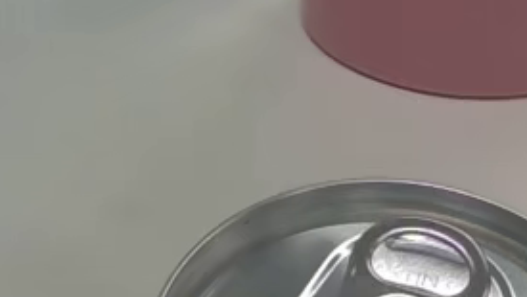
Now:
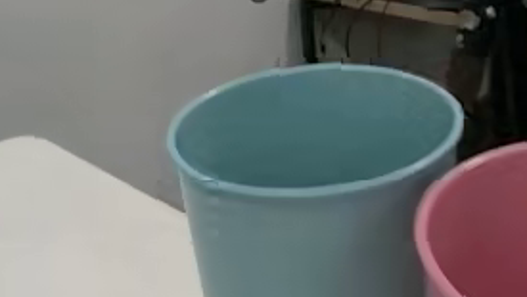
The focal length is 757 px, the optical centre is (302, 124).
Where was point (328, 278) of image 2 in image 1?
out of view
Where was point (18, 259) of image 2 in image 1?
out of view
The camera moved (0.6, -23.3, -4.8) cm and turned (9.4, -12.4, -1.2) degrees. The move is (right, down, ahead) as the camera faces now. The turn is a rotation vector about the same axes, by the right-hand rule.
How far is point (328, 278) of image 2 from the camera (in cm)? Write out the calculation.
Match in image 1: out of view, so can't triangulate
Depth by eye ≈ 37.2 cm
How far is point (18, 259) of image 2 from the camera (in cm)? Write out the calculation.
Match in image 1: out of view, so can't triangulate
Depth by eye ≈ 71.2 cm
